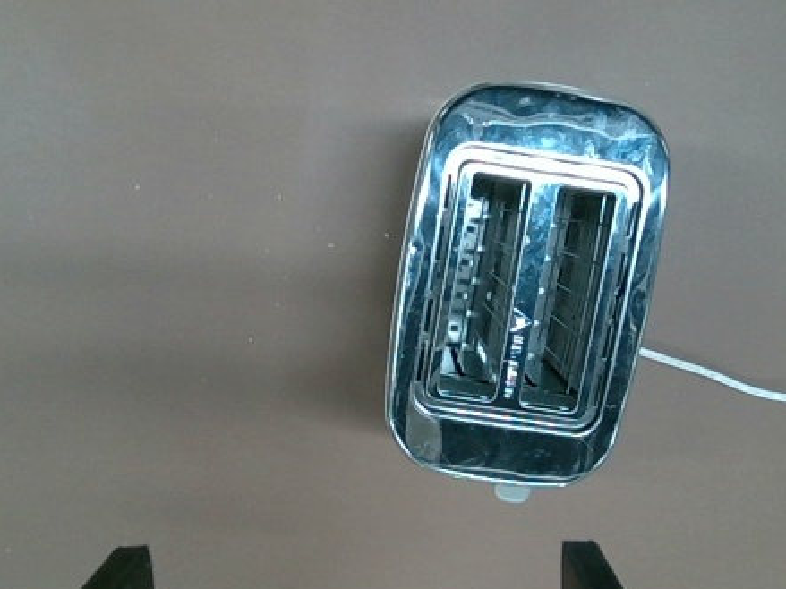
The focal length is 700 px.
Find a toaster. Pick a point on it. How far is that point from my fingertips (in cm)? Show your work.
Where the fingertips would meet: pixel (357, 555), depth ≈ 16.4 cm
Toaster: pixel (527, 312), depth ≈ 42.8 cm
Ahead = object depth − fingertip depth = 42.8 − 16.4 = 26.4 cm
Right of the fingertips ≈ 8.7 cm
Down from the fingertips ≈ -5.4 cm
Total distance = √(ahead² + right² + down²) = √(26.4² + 8.7² + (-5.4)²) = 28.3 cm
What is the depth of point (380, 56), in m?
0.576
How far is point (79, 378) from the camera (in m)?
0.612
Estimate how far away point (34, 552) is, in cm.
63.8
